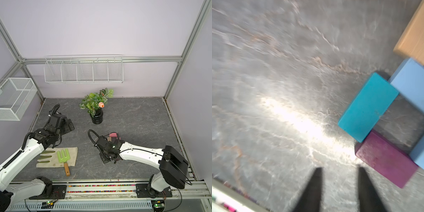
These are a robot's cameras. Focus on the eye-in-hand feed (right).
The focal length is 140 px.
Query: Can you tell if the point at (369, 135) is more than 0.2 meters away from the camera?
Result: No
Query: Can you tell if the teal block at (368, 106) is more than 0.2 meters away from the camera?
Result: No
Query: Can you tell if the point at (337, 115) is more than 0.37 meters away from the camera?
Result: No
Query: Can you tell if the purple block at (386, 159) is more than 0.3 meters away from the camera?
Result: No
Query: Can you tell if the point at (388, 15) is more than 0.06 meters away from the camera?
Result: Yes
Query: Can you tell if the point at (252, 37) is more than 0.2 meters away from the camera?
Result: No
